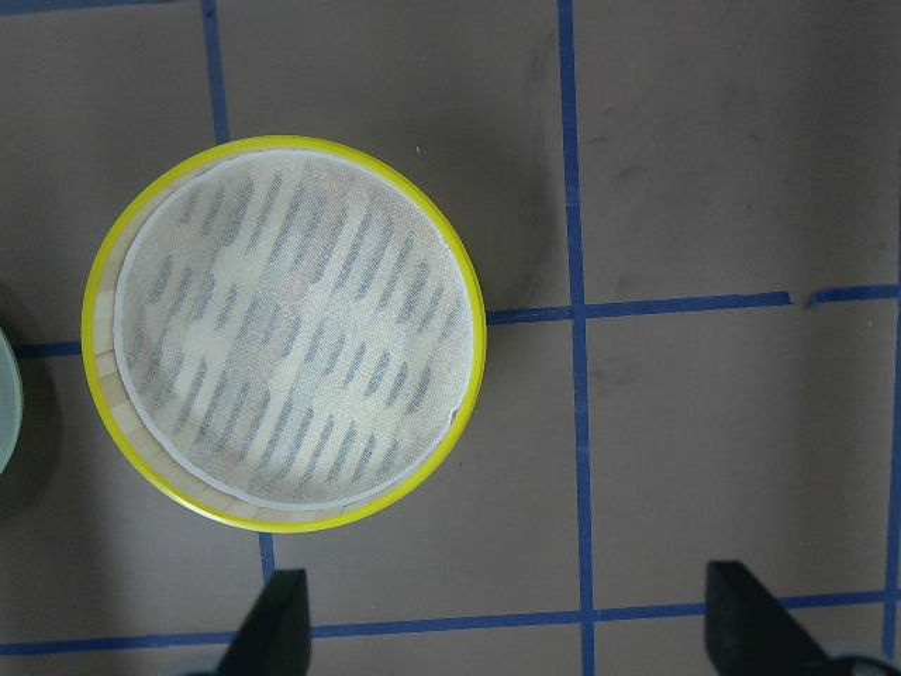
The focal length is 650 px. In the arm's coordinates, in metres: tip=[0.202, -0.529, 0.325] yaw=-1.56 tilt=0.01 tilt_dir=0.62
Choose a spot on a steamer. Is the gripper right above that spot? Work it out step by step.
Steamer: pixel (113, 410)
Spot straight below the gripper: (477, 408)
Gap right in the image ≈ -0.213 m
Gap up in the image ≈ 0.000 m
Image right, in the arm's axes = (cos(yaw), sin(yaw)) = (cos(-1.56), sin(-1.56)) = (0.011, -1.000)
Image up, in the arm's axes = (-sin(yaw), cos(yaw)) = (1.000, 0.011)
Move = gap right × image right + gap up × image up = -0.213 × (0.011, -1.000) + 0.000 × (1.000, 0.011) = (-0.002, 0.213) m
Target = tip + move = (0.202, -0.529) + (-0.002, 0.213) = (0.200, -0.316) m
Length of the move = √((-0.002)² + 0.213²) = 0.213 m
Lined up (within 0.02 m)? 0.213 ≥ 0.02, so no
